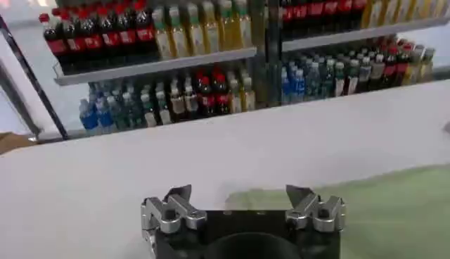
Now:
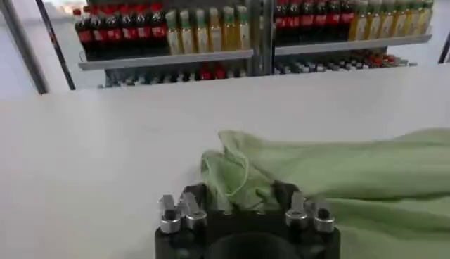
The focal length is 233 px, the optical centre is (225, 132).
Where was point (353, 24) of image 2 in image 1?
[367, 10]
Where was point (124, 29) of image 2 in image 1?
[104, 35]
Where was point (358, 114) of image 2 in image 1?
out of view
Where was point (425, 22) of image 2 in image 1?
[447, 0]
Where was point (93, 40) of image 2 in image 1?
[69, 50]
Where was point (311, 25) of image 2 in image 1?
[320, 15]
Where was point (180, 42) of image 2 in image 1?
[172, 45]
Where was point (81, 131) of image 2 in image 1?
[51, 249]
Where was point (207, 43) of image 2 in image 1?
[202, 44]
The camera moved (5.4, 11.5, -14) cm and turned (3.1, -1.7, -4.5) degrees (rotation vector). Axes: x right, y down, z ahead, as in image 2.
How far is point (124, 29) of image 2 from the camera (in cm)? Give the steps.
Same point in image 1: (104, 35)
Lens distortion: small
Without the rotation = (104, 35) rotated by (-3.1, 1.7, 4.5) degrees = (122, 42)
Shift in y = 42 − 29 = 13 px
Pixels from centre = 42 − 132 = -90 px
Depth = (focal length × move down − pixels from centre × move ahead) ÷ shift = (233 × 11.5 − (-90) × (-14)) ÷ 13 = (2679.5 − 1260) ÷ 13 = 1419.5 ÷ 13 = 109.2 cm
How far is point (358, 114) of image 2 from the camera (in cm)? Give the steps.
Same point in image 1: out of view, so can't triangulate
Depth by eye ≈ 37.0 cm
